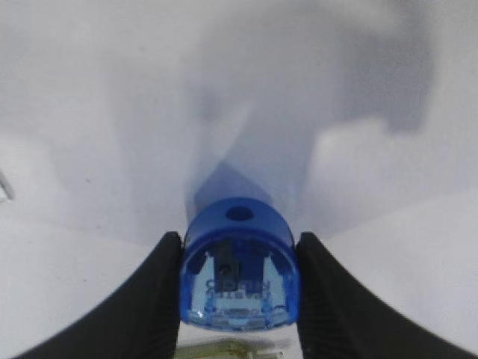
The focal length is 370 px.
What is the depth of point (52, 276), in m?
0.14
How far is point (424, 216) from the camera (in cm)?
12.5
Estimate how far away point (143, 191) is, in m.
0.12
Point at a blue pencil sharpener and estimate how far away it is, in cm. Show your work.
Location: (241, 274)
Edge pixels: (240, 198), (240, 330)
Apparent size = 330 − 198 = 132 px
Physical size ≈ 3.7 cm
Depth = focal length × physical size / apparent size = 370 × 3.7 / 132 = 10.4 cm
